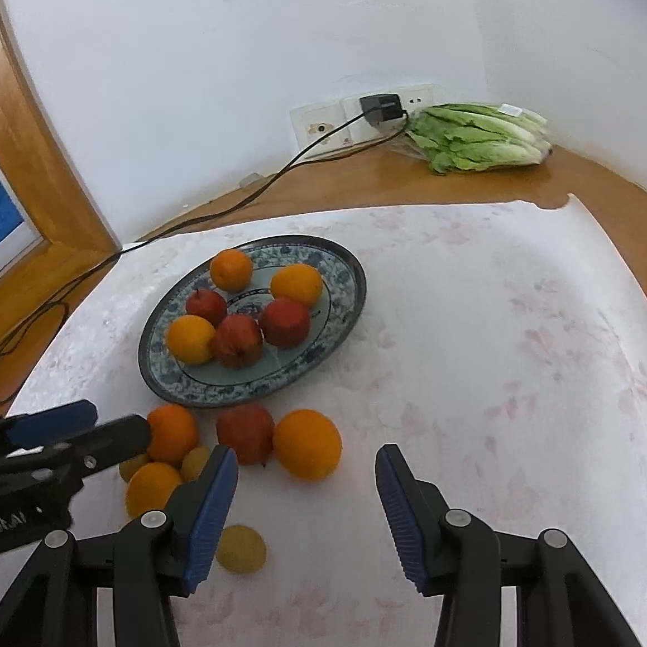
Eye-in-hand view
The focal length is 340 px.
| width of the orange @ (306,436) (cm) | 3.4 |
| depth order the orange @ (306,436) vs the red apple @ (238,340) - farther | red apple |
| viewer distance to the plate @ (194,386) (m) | 0.219 |
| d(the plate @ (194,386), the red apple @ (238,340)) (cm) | 4.6 |
